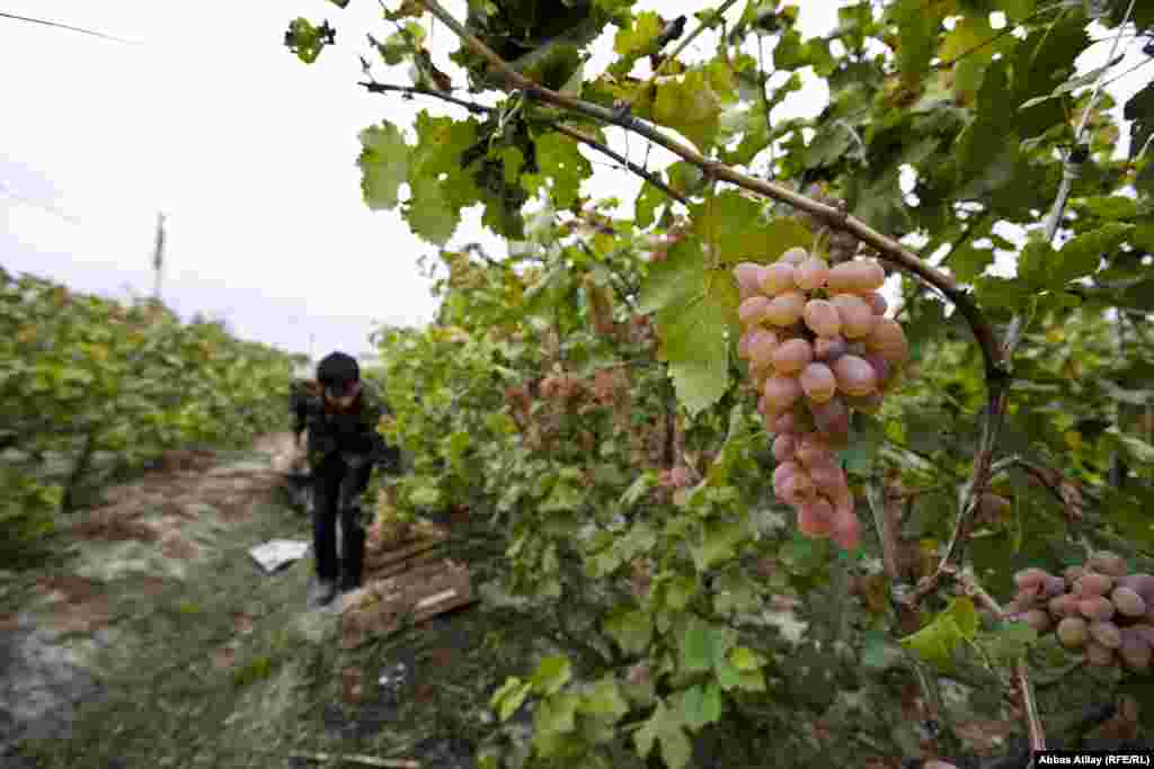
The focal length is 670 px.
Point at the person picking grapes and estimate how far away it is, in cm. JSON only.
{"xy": [340, 470], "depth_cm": 428.2}
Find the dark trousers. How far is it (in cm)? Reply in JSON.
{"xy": [344, 508], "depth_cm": 409.5}
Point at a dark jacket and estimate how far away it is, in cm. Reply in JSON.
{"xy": [343, 427], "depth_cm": 418.4}
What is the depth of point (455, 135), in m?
1.07
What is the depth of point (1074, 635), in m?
1.13
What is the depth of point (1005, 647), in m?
1.02
